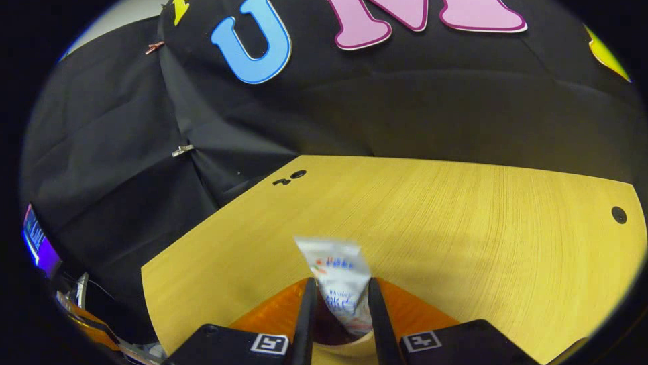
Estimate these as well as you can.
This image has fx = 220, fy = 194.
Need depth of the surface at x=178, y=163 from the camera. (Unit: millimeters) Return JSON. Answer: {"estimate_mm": 858}
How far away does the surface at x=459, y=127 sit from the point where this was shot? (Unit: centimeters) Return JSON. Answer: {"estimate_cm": 35.1}
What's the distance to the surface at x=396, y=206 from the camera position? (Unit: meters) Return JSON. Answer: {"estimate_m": 0.362}
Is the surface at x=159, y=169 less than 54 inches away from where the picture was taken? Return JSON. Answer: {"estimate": true}
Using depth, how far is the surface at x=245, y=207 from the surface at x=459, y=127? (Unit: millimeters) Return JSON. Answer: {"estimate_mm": 584}
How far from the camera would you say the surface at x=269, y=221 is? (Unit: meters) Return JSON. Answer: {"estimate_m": 0.472}
